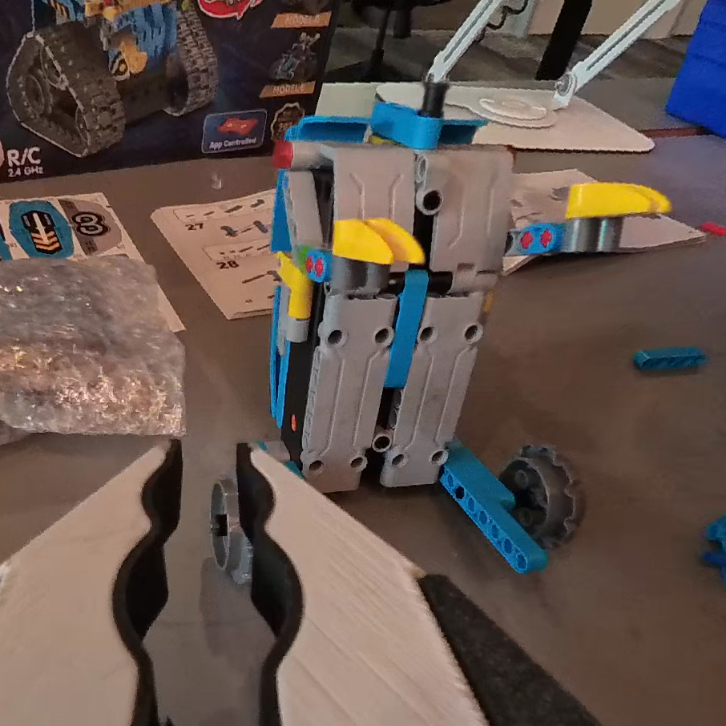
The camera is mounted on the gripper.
Using depth, how far is the spot at 550,698 from the spot at 231,187? No need to be exact.
45 centimeters
Estimate the camera's range to the spot at 231,187. No need to be exact.
48 centimeters
closer one? the spot at 561,616 / the spot at 136,173
the spot at 561,616
